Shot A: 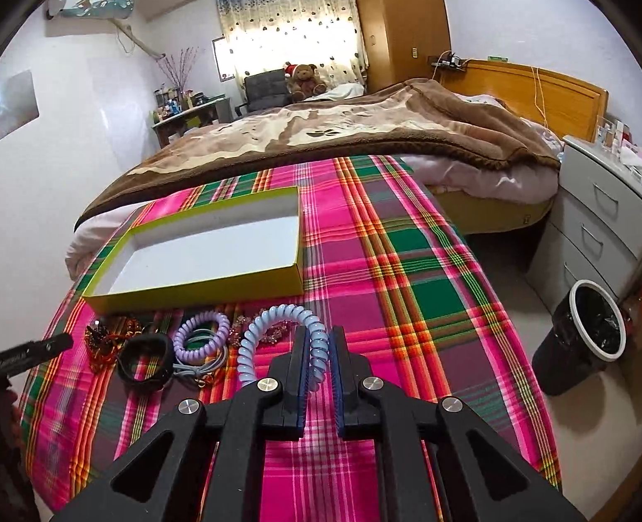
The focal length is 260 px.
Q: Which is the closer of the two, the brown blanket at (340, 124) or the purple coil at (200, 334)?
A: The purple coil
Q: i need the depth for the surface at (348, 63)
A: 199.8 cm
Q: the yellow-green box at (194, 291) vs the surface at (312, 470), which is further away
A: The yellow-green box at (194, 291)
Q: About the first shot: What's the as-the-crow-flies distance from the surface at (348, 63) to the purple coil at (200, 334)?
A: 276.1 cm
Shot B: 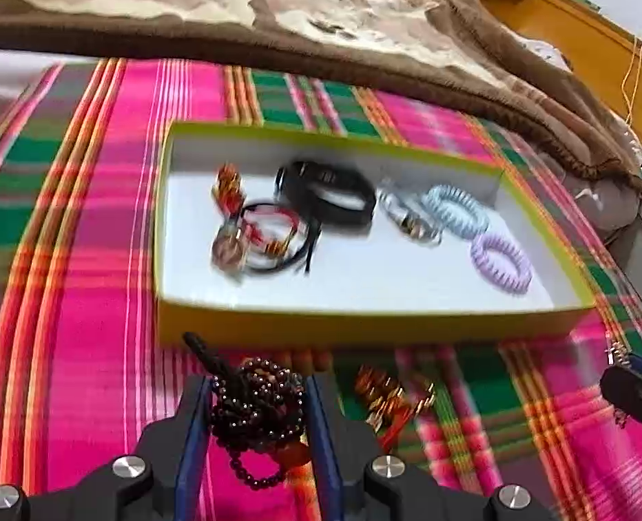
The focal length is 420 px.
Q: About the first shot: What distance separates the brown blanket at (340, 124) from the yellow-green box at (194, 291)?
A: 103.2 cm
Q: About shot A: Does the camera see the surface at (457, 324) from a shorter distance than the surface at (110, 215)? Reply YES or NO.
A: YES
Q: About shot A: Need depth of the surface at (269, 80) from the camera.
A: 201.5 cm
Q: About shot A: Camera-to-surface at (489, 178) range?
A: 54.0 cm
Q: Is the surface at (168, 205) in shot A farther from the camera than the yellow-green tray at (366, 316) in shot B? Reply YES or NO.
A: YES
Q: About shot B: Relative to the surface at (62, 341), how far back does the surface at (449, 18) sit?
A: 122.9 cm
